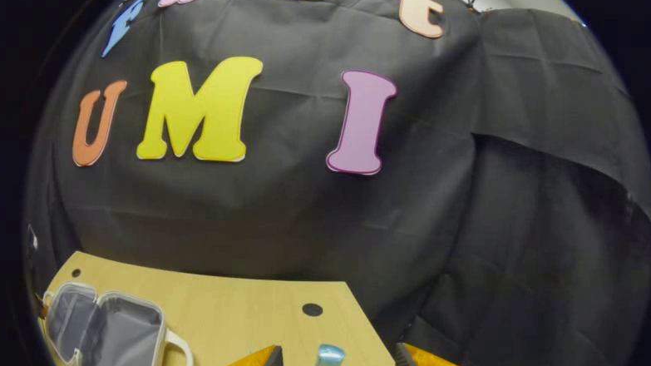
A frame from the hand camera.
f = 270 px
1. Depth estimate for the table seen at [272, 319], please. A rough figure will do.
57 centimetres
2. What's the camera depth reading for the spot at pixel [224, 70]? A rough figure will do.
65 centimetres
3. Which of the spot at pixel [485, 197] and the spot at pixel [528, 233] is at the greater distance from the camera?
the spot at pixel [485, 197]
4. How far does the camera sit from the spot at pixel [389, 75]? A rough figure will do.
73 centimetres
